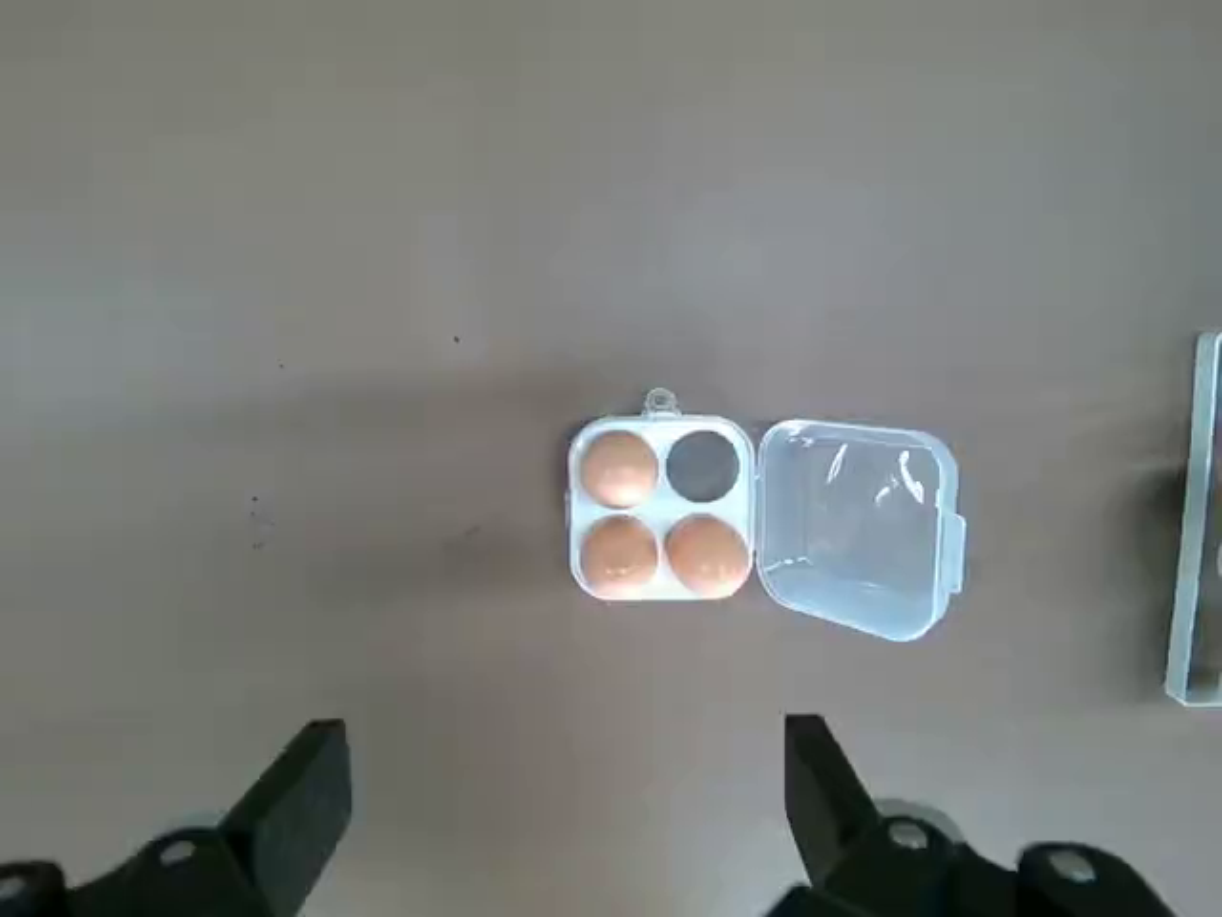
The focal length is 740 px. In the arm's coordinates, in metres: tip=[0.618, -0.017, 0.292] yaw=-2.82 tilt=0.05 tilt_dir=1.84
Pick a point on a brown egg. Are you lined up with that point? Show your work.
Brown egg: pixel (707, 553)
Spot straight below the gripper: (599, 494)
Gap right in the picture: about 0.057 m
Gap up in the picture: about -0.034 m
Picture right, in the arm's axes = (cos(yaw), sin(yaw)) = (cos(-2.82), sin(-2.82)) = (-0.949, -0.316)
Picture up, in the arm's axes = (-sin(yaw), cos(yaw)) = (0.316, -0.949)
Move = gap right * picture right + gap up * picture up = 0.057 * (-0.949, -0.316) + (-0.034) * (0.316, -0.949) = (-0.065, 0.014) m
Target = tip + move = (0.618, -0.017) + (-0.065, 0.014) = (0.553, -0.003) m
Length of the move = sqrt((-0.065)^2 + 0.014^2) = 0.066 m
Lined up (within 0.02 m)? 0.066 >= 0.02, so no
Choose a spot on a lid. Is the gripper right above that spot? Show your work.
Lid: pixel (860, 526)
Spot straight below the gripper: (599, 494)
Gap right in the picture: about 0.135 m
Gap up in the picture: about -0.018 m
Picture right, in the arm's axes = (cos(yaw), sin(yaw)) = (cos(-2.82), sin(-2.82)) = (-0.949, -0.316)
Picture up, in the arm's axes = (-sin(yaw), cos(yaw)) = (0.316, -0.949)
Move = gap right * picture right + gap up * picture up = 0.135 * (-0.949, -0.316) + (-0.018) * (0.316, -0.949) = (-0.134, -0.026) m
Target = tip + move = (0.618, -0.017) + (-0.134, -0.026) = (0.484, -0.043) m
Length of the move = sqrt((-0.134)^2 + (-0.026)^2) = 0.136 m
Lined up (within 0.02 m)? 0.136 >= 0.02, so no
